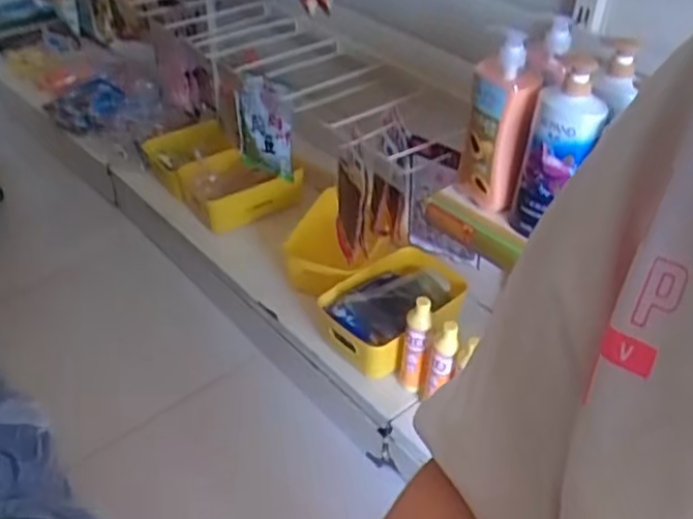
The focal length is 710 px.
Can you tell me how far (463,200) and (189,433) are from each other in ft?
2.737

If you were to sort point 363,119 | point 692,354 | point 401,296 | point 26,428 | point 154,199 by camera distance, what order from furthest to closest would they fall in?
1. point 154,199
2. point 401,296
3. point 363,119
4. point 26,428
5. point 692,354

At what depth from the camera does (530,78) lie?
0.929m

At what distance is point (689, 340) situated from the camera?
213 mm

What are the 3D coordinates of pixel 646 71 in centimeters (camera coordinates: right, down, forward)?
(39.7, -24.8, 93.7)

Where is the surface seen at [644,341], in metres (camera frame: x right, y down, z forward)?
(0.094, 0.026, 0.223)

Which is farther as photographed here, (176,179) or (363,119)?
(176,179)

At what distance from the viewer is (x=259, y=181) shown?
200.9cm

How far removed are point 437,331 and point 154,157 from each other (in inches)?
55.29

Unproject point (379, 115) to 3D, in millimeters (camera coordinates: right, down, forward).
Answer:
(67, -296, 1455)

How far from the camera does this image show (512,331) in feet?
1.040

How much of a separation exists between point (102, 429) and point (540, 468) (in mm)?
1327

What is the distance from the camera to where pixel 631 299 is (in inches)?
8.94

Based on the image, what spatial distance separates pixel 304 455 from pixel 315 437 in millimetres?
45

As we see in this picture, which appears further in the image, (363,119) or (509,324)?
(363,119)

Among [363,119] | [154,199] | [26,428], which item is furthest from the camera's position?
[154,199]

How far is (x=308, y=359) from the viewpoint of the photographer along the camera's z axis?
150.3 cm

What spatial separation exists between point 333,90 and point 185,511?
0.964 meters

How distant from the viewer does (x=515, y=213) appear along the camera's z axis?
1.006m

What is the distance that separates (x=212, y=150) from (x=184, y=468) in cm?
106.3

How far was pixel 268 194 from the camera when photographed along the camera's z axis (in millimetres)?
2039

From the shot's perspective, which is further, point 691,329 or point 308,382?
point 308,382

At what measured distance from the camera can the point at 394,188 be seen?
1.320m
